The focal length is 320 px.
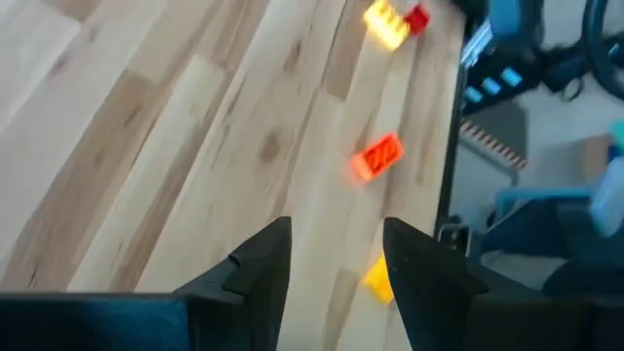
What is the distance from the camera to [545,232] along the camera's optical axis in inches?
43.54

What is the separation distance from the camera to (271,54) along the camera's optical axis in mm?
357

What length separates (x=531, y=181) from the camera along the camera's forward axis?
2059 mm

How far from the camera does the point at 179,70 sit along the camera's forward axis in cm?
30.5

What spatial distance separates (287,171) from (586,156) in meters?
3.021

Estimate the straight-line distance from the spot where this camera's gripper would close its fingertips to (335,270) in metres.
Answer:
0.249

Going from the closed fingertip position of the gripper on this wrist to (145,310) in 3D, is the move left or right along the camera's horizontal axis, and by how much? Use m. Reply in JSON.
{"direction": "left", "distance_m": 0.029}

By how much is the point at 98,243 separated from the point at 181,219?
0.210 ft

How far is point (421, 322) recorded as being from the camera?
79 mm

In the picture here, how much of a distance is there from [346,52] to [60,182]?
0.337m

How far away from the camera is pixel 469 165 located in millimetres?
1787

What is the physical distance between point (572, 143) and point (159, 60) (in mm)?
3029

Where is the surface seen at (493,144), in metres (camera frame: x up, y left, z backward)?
(0.207, -1.104, -1.929)

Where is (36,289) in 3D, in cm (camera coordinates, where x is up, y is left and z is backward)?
(-8.1, 20.2, -22.8)

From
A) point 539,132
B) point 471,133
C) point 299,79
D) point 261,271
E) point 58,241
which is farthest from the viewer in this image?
point 539,132

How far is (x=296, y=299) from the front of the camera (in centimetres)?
31.8

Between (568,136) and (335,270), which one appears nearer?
(335,270)

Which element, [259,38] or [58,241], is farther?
[259,38]

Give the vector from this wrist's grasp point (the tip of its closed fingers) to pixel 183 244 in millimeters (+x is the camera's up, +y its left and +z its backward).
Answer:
(-39, 125, -169)

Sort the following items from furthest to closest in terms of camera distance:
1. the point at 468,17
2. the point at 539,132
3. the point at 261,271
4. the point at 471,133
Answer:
the point at 539,132 > the point at 471,133 > the point at 468,17 > the point at 261,271

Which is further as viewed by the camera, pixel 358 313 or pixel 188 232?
pixel 358 313

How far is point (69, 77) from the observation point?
0.261m

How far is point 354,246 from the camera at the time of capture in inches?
14.22

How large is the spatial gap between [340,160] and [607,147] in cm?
296.4

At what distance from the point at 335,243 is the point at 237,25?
0.262 m

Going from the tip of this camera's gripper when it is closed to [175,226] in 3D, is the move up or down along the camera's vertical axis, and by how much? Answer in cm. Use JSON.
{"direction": "down", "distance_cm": 2.4}

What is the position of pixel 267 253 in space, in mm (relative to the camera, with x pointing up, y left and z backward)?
(-18, 11, -77)
